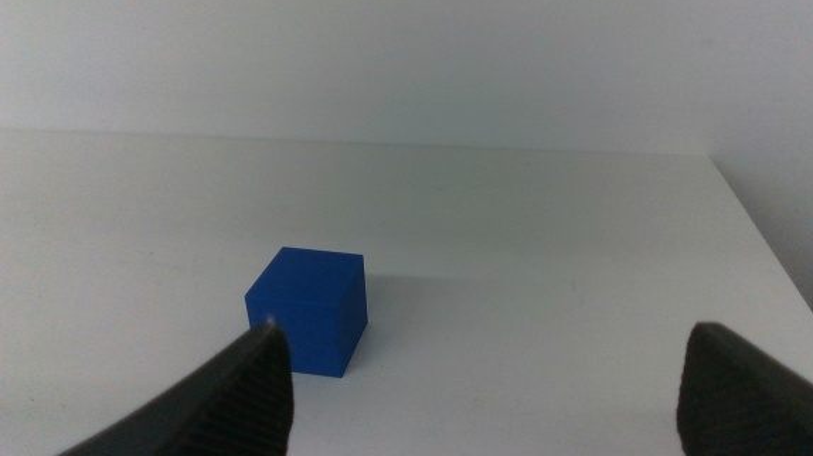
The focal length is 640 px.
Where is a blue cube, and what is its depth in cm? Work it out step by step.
Pixel: (308, 310)
Edge pixels: (300, 372), (312, 249)
Span in the image = √((312 - 300)² + (372 - 249)²) = 124 px
Actual span ≈ 7.0 cm
Depth = focal length · actual span / span in the image = 640 · 7.0 / 124 = 36.1 cm
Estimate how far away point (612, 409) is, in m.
0.339
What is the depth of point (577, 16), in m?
0.578
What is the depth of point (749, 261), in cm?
47.0
